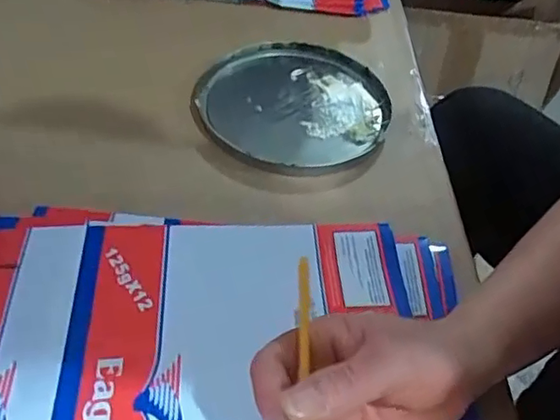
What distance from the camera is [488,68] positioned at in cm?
103.4

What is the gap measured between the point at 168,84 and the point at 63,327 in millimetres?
443

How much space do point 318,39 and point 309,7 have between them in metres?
0.048

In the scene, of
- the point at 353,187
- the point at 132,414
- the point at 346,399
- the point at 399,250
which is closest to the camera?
the point at 346,399

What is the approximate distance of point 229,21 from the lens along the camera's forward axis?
62.6 cm

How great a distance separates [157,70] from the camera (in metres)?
0.699

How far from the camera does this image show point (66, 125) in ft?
1.484

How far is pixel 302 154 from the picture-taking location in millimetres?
483

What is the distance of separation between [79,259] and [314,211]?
0.171 m

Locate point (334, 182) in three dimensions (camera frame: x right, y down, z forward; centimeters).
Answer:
(4.4, -2.3, 45.5)

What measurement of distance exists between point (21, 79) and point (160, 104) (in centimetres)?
16.3

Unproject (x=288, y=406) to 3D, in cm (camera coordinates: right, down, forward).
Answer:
(0.4, 8.0, 23.9)

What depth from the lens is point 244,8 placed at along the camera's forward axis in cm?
61.3

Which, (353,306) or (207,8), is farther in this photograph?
(207,8)

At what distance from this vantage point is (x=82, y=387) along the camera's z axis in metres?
0.321

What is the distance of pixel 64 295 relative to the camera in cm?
35.2

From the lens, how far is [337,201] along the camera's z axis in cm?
44.5

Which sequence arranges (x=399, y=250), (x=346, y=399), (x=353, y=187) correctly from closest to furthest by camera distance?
(x=346, y=399) → (x=399, y=250) → (x=353, y=187)

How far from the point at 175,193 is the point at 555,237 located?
0.887 ft

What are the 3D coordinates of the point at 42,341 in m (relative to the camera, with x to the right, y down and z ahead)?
(-0.134, 0.074, 0.335)

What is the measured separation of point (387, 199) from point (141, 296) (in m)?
0.200

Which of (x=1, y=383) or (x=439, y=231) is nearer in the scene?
(x=1, y=383)
